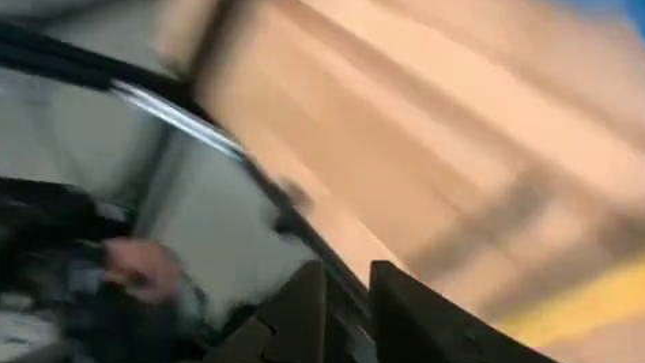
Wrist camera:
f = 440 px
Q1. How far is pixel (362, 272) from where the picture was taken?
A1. Estimated at 16.1 inches.

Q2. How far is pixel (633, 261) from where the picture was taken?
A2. Estimated at 11.3 inches.

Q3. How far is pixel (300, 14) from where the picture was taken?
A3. Estimated at 19.1 inches.

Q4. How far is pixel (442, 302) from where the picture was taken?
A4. Estimated at 3.1 inches.

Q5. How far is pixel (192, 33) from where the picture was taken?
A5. Estimated at 22.8 inches.

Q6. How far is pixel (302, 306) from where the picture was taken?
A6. Estimated at 3.0 inches.

